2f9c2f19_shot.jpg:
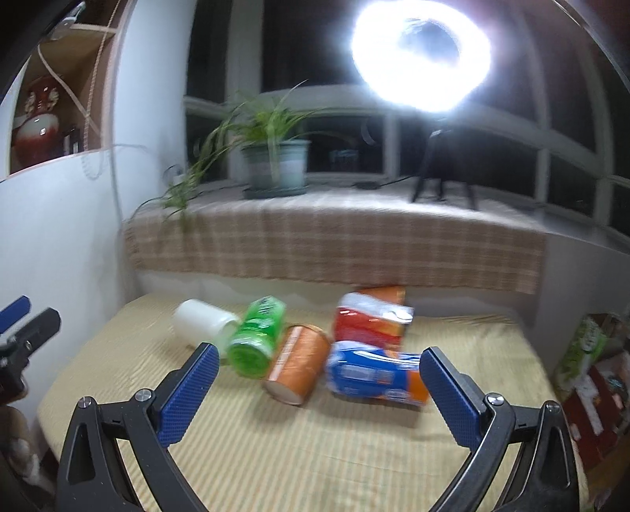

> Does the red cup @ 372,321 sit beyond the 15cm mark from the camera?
yes
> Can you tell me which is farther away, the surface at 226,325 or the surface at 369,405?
the surface at 226,325
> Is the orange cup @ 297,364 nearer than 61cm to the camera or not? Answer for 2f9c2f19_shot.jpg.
yes
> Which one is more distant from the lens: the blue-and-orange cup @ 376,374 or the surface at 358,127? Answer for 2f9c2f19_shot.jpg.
the surface at 358,127
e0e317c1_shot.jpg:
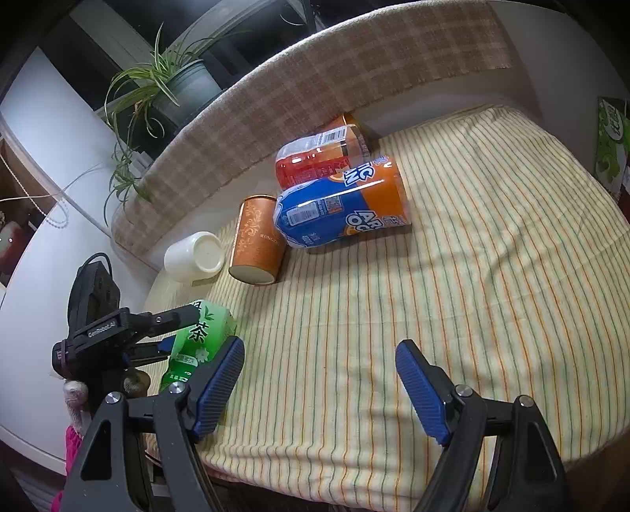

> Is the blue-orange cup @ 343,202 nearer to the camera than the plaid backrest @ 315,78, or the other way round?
the blue-orange cup
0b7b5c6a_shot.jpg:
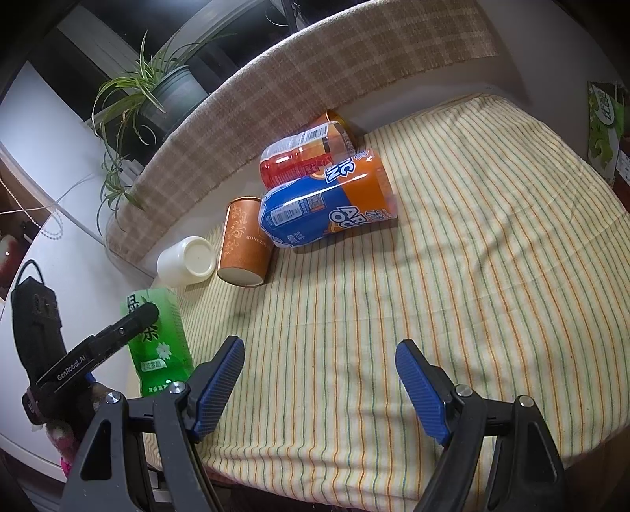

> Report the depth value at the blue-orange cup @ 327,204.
19.7cm
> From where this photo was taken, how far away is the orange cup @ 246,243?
24.3cm
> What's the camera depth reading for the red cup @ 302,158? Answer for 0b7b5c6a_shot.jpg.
23.5cm
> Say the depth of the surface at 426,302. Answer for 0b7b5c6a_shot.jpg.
15.8cm
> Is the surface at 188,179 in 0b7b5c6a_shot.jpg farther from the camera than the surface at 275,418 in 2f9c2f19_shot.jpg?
yes
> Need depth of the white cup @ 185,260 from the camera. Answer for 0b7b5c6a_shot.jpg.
31.1cm
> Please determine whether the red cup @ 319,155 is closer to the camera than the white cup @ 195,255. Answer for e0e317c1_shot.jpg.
yes
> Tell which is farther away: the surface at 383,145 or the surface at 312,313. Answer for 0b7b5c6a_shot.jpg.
the surface at 383,145
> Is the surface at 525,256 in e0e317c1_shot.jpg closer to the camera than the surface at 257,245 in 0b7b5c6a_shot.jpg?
yes
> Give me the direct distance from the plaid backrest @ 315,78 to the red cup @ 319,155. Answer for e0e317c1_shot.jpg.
14.3cm
